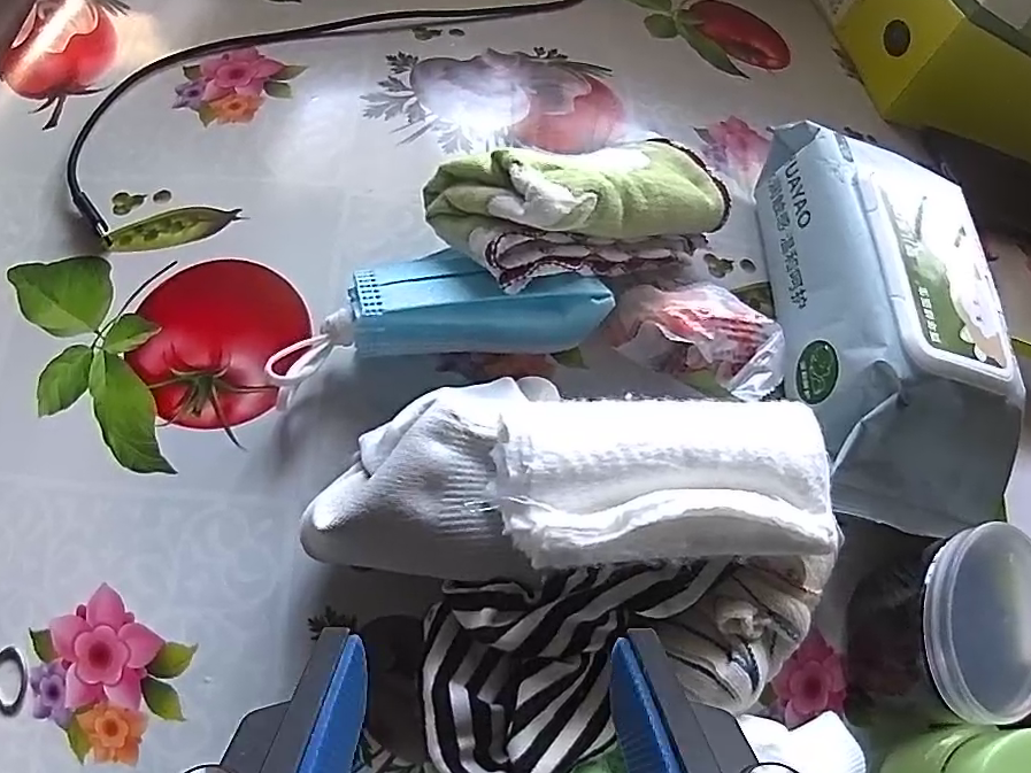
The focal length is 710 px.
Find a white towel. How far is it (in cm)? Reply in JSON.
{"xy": [604, 478], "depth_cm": 17.9}
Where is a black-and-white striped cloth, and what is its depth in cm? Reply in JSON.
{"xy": [515, 659], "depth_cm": 19.1}
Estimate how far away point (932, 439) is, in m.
0.222
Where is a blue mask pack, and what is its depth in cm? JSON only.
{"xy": [438, 301], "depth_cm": 21.8}
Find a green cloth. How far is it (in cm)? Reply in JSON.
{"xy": [623, 193], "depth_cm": 21.6}
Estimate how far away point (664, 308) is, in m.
0.234
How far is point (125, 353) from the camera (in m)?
0.232
